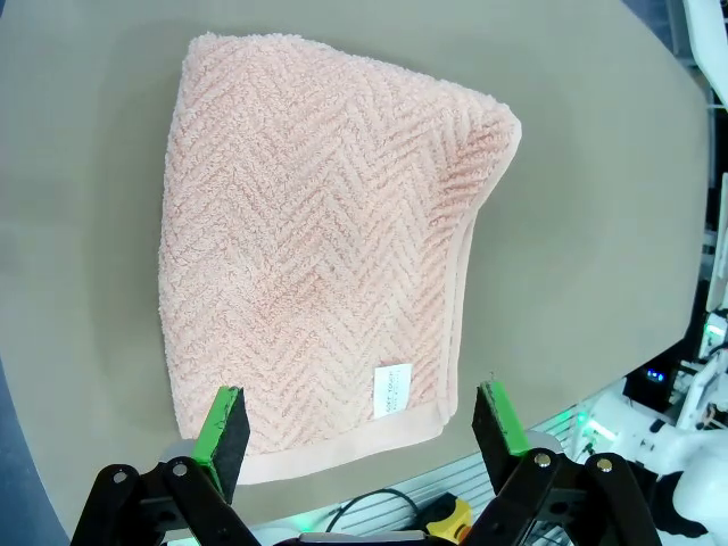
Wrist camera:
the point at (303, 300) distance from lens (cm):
24.9
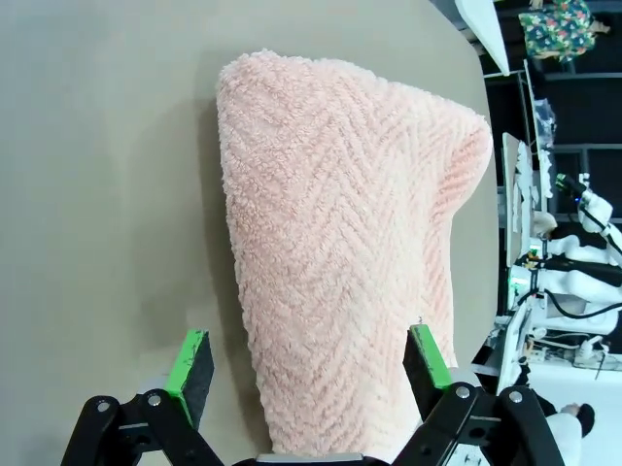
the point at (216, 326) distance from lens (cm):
17.6
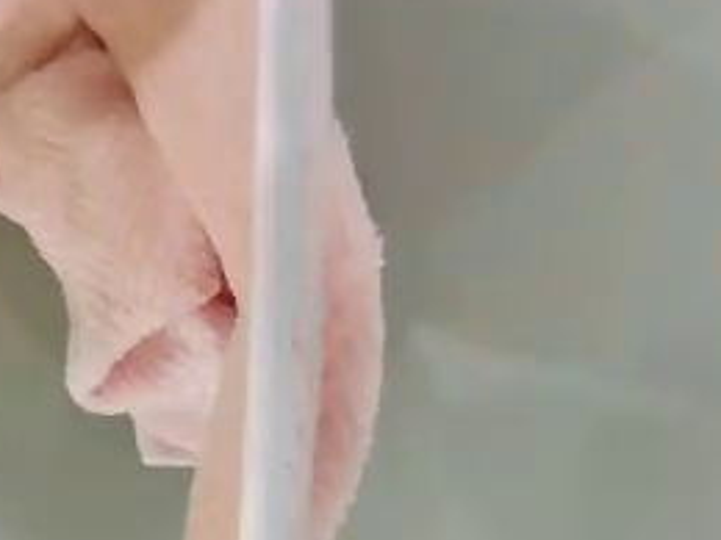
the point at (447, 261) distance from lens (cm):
51.9
